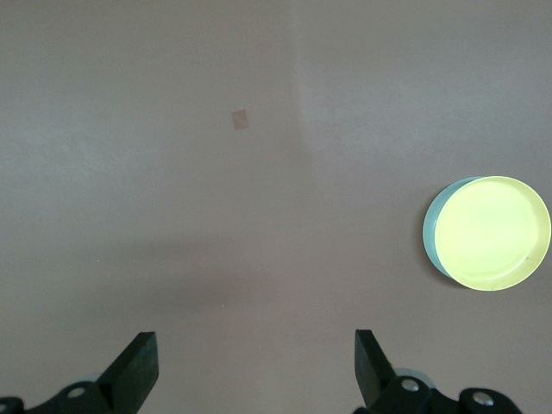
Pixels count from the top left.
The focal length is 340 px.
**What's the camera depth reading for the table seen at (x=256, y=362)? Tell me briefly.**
About 59 cm.

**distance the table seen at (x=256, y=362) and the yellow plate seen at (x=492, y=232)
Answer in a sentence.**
That's roughly 46 cm.

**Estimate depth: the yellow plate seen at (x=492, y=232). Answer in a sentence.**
It's about 55 cm away.

